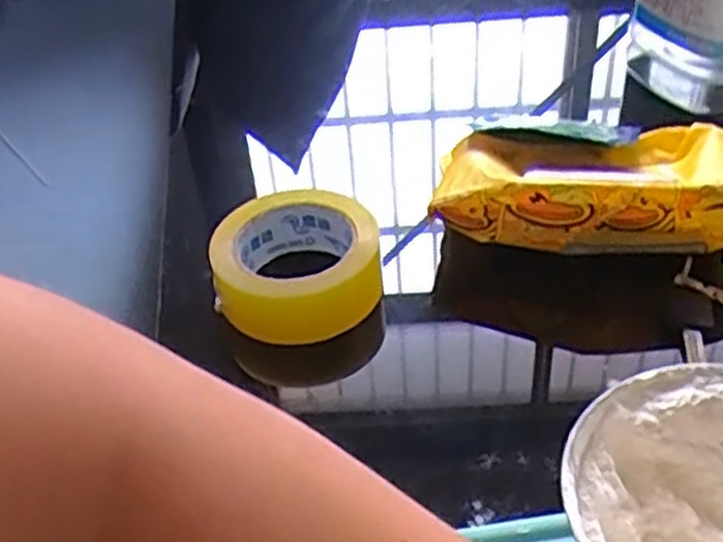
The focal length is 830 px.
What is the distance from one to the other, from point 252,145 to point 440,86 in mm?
755

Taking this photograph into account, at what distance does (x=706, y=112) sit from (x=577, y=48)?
160.1cm

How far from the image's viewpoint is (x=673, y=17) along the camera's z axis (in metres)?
0.72

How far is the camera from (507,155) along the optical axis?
23.22 inches

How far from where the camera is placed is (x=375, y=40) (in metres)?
2.26

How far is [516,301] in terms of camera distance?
22.70 inches

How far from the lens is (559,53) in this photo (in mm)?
2513

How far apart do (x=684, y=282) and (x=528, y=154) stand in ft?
0.46

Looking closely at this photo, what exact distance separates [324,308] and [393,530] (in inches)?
12.44

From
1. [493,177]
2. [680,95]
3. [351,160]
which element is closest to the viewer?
[493,177]

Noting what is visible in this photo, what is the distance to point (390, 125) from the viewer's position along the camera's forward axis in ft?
8.69

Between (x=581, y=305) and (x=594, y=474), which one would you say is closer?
(x=594, y=474)

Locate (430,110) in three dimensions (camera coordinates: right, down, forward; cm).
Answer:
(22.6, -52.7, 271.7)

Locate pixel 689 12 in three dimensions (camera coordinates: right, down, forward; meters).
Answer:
(0.274, -0.216, 0.701)

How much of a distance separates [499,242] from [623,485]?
0.20 metres

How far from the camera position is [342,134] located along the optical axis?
106.92 inches

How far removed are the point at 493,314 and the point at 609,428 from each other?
20.2cm

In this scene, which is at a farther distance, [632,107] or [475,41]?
[475,41]

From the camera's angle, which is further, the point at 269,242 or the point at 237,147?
the point at 237,147

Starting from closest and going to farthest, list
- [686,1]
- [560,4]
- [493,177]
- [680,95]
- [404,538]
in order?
1. [404,538]
2. [493,177]
3. [686,1]
4. [680,95]
5. [560,4]

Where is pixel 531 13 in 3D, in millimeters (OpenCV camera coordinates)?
(475, -721, 2339)

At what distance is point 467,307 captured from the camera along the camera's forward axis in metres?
0.58

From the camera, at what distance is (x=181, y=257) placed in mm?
580
